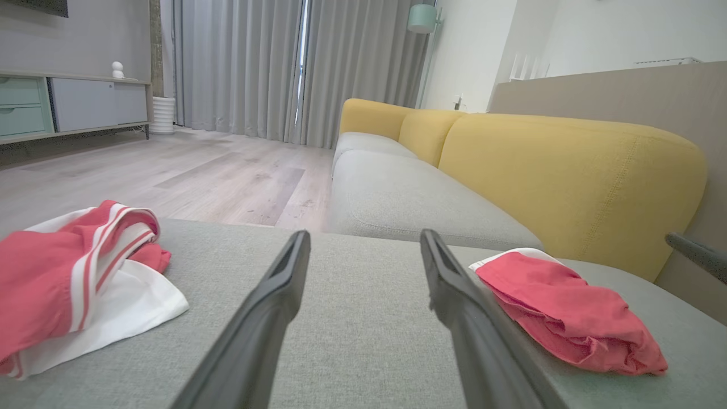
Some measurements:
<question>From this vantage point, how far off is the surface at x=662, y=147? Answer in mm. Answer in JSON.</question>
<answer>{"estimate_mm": 613}</answer>
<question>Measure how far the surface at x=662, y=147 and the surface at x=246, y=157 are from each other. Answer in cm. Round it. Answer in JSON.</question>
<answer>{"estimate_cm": 257}</answer>
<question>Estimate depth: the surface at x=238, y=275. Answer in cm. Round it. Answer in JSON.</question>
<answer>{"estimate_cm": 32}</answer>
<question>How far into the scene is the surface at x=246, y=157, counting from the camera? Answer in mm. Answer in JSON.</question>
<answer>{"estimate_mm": 2463}</answer>
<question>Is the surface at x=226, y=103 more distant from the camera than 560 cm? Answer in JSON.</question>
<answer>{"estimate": false}</answer>
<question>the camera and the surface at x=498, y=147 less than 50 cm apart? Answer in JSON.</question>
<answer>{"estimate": false}</answer>
